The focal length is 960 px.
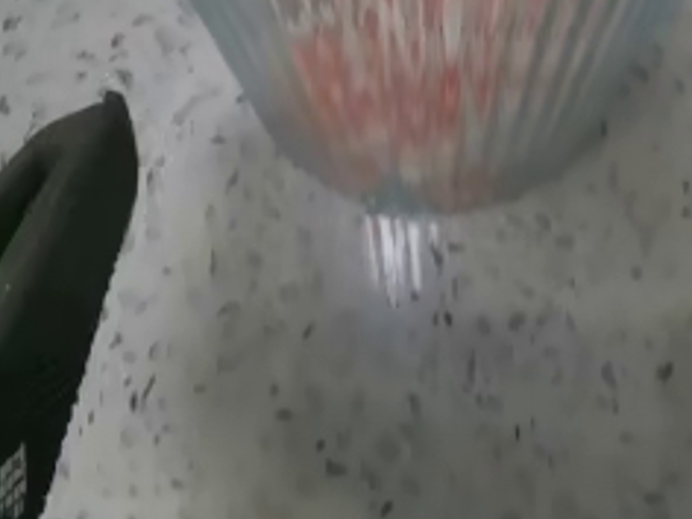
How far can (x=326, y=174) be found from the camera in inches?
6.37

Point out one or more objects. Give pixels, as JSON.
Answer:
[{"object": "solid", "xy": [414, 19]}]

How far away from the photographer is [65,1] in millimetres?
187

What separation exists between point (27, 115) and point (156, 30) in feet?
0.095

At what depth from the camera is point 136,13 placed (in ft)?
0.606

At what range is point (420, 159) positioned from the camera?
142 mm

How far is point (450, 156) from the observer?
140 mm

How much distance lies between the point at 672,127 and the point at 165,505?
0.109 m

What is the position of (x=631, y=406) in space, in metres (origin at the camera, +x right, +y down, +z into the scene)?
(0.047, 0.024, 0.155)

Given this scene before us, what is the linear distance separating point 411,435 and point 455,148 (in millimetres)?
49

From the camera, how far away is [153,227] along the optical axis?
0.171 meters

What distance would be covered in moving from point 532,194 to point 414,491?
0.179ft

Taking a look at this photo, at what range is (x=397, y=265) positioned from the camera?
16.5 cm

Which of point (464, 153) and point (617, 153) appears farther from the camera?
point (617, 153)

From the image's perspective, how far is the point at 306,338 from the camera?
0.163 meters

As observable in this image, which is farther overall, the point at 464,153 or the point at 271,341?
the point at 271,341

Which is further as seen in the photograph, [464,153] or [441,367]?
[441,367]

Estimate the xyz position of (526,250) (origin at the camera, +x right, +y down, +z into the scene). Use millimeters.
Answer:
(31, -2, 164)
